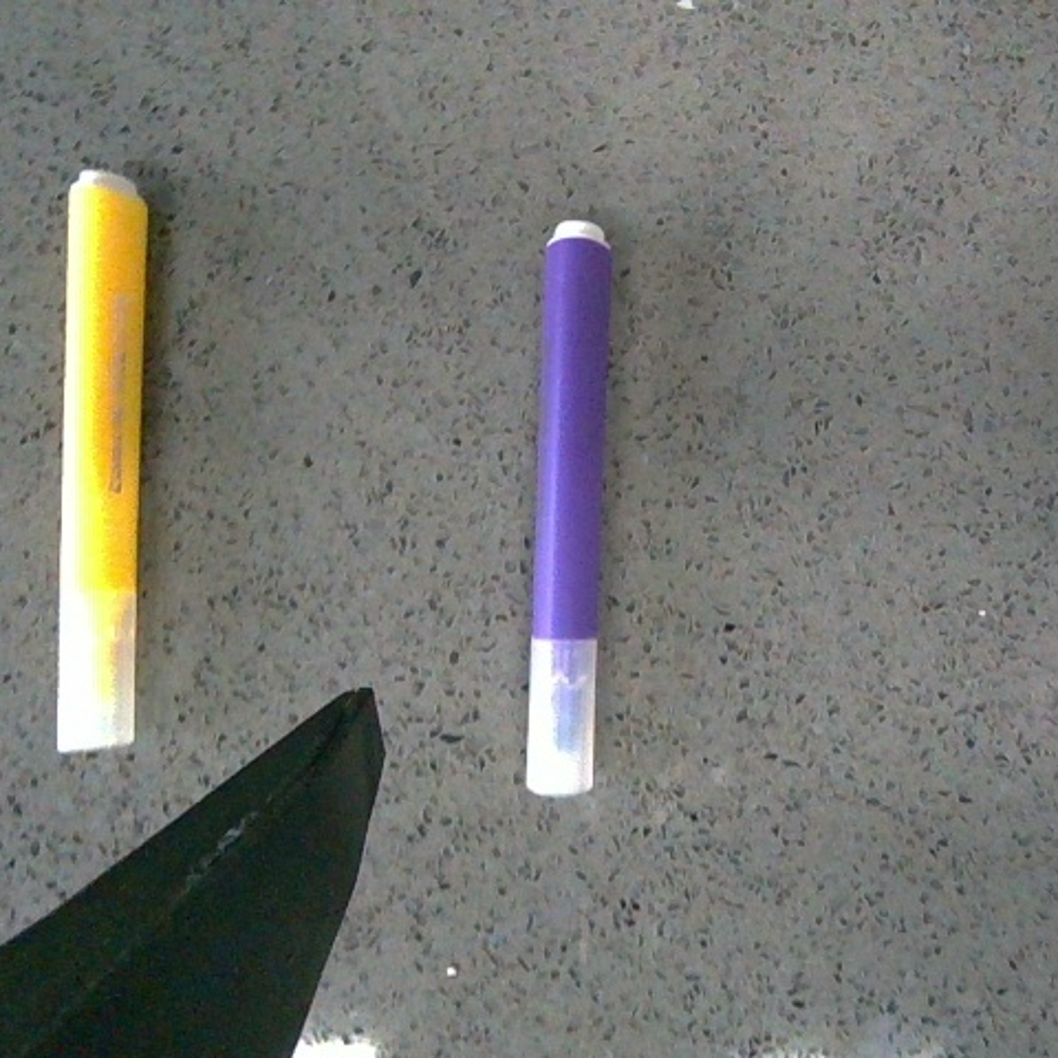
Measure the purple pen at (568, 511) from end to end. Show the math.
Actual size: about 13.2 cm
Edge pixels: (558, 795), (579, 222)
Size in the image = sqrt((579 - 558)^2 + (795 - 222)^2) = 573 px
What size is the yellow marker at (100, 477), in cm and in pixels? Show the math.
Actual size: about 12.9 cm
Edge pixels: (93, 749), (108, 176)
Size in the image = sqrt((108 - 93)^2 + (749 - 176)^2) = 573 px
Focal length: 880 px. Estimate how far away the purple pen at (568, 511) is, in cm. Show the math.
Depth = focal length * actual size / size in the image = 880 * 13.2 / 573 = 20.3 cm
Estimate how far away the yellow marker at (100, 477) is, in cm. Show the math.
Depth = focal length * actual size / size in the image = 880 * 12.9 / 573 = 19.8 cm
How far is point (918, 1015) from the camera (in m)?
0.206
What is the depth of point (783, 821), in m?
0.208
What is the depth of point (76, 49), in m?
0.214
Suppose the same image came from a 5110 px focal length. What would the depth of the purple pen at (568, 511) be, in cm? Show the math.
Depth = focal length * actual size / size in the image = 5110 * 13.2 / 573 = 117.7 cm
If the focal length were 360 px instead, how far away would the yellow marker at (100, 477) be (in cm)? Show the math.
Depth = focal length * actual size / size in the image = 360 * 12.9 / 573 = 8.1 cm
